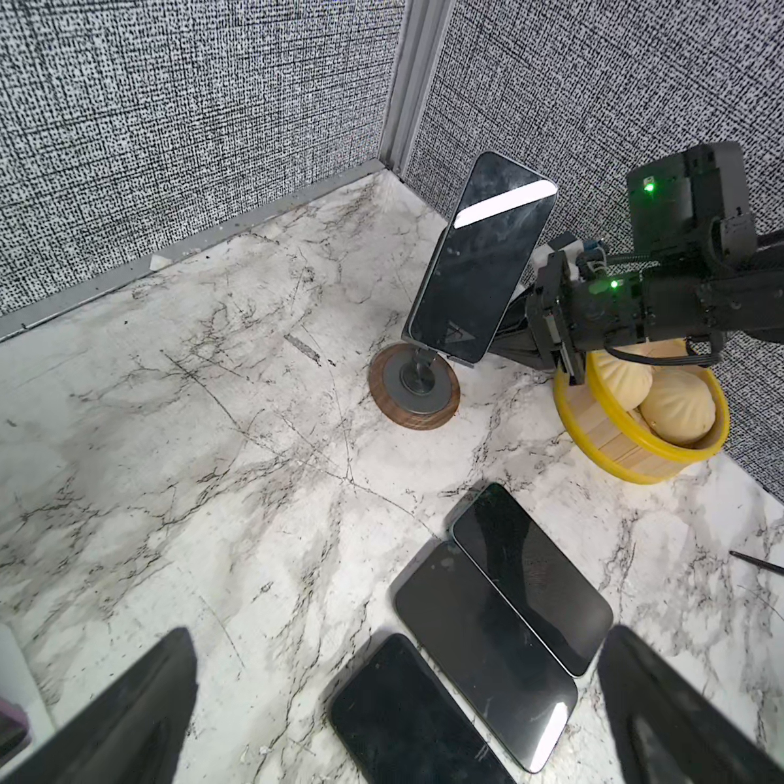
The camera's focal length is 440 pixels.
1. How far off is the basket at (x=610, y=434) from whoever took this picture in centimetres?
Relative to the camera, the basket at (x=610, y=434) sits at a depth of 42.7cm.
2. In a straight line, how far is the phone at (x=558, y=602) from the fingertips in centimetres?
The phone at (x=558, y=602) is located 31.9cm from the end effector's fingertips.
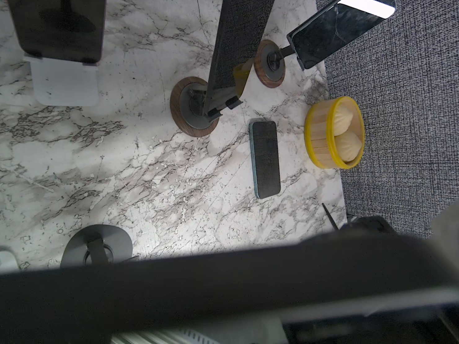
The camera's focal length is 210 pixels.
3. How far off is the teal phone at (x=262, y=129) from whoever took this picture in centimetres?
Relative to the camera, the teal phone at (x=262, y=129) sits at a depth of 42.0cm.
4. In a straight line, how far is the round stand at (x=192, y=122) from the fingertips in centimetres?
The round stand at (x=192, y=122) is located 26.7cm from the end effector's fingertips.
